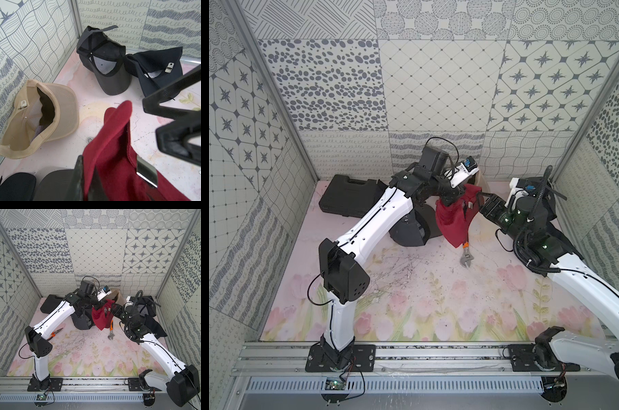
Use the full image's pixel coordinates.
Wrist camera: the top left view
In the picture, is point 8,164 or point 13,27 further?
point 8,164

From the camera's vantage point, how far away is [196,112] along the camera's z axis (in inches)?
2.70

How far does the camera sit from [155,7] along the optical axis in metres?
0.456

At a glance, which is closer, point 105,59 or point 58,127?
point 58,127

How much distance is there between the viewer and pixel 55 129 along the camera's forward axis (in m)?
0.361

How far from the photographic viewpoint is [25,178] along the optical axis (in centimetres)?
33.1

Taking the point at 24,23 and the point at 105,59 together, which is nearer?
the point at 24,23

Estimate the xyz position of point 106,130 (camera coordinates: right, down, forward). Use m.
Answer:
(0.004, 0.019, 0.080)

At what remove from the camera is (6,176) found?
34.4cm

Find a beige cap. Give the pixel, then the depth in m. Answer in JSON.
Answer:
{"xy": [41, 116], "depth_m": 0.422}

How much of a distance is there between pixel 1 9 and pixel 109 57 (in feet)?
1.323

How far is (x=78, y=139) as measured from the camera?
39.0 cm

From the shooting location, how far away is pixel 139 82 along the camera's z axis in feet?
1.244

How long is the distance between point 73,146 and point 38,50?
37.3 cm

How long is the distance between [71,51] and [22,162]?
20.99 inches

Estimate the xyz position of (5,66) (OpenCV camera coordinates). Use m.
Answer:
(-0.300, -0.103, 0.318)

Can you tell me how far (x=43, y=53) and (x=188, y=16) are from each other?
0.570 metres

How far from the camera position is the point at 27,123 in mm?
400
